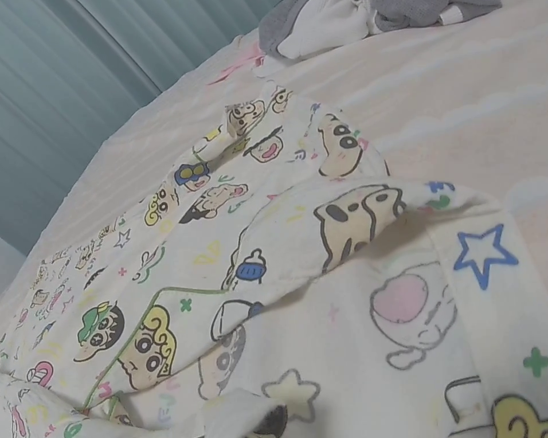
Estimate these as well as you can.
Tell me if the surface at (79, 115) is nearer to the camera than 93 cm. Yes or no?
no
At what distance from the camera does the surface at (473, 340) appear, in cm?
Approximately 8.6 cm.
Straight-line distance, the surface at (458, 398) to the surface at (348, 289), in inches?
About 2.3 in apart.
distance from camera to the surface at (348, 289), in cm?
That's 11.9 cm.
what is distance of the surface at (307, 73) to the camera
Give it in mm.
The depth is 357 mm.
